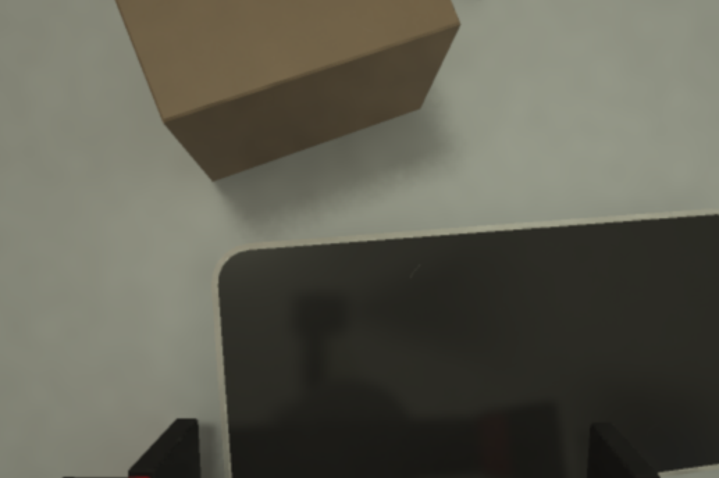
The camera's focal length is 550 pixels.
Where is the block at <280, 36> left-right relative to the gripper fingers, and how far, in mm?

left by 23 millimeters

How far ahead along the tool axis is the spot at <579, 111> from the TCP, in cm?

~4.6 centimeters

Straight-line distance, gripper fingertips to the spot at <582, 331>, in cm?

~6.5 centimeters

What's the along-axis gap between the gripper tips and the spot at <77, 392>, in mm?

~8 millimeters

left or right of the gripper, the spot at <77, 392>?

left

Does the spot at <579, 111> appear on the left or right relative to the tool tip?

right

